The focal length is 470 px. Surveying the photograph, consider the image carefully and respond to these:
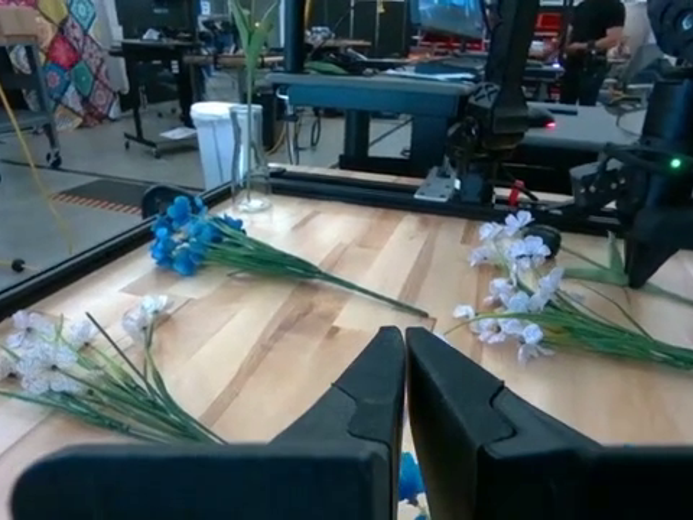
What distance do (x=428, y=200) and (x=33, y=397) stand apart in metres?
0.52

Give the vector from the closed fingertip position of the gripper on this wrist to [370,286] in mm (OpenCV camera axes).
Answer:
(11, 7, 370)

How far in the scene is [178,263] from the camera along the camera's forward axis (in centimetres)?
49.0

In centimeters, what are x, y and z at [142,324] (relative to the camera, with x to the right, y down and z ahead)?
(-17.1, 5.4, 39.7)

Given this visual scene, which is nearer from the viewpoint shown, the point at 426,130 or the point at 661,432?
the point at 661,432

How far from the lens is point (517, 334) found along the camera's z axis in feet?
1.25

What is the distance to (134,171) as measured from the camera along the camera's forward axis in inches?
146.77

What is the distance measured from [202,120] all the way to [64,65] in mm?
2877

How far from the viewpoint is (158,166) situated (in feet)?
12.69

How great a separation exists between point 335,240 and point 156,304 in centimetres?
23.6

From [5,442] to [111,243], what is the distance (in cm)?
27.5

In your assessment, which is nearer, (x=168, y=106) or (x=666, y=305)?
(x=666, y=305)

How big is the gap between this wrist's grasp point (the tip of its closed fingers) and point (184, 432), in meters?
0.23

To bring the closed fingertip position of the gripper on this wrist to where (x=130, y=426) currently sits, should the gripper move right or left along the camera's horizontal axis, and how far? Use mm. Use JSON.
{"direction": "left", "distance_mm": 150}

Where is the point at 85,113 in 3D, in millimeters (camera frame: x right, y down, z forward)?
(-2811, -1582, 5119)

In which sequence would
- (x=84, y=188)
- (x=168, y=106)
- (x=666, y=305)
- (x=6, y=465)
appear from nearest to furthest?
(x=6, y=465) → (x=666, y=305) → (x=84, y=188) → (x=168, y=106)

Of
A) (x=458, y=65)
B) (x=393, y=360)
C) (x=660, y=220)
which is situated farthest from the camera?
(x=458, y=65)

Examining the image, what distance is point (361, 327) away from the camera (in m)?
0.41

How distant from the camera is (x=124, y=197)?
10.530 feet

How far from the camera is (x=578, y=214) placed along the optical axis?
0.61 metres

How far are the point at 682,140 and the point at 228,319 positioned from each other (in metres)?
0.44

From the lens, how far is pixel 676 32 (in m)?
0.40

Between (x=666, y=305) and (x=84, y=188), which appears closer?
(x=666, y=305)

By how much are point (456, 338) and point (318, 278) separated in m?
0.16

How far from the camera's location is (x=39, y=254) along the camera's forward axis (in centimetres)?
239.7

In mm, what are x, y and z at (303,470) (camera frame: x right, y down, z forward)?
(-3, 16, 35)

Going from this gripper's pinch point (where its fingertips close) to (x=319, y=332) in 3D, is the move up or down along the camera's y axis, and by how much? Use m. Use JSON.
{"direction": "down", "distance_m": 0.043}
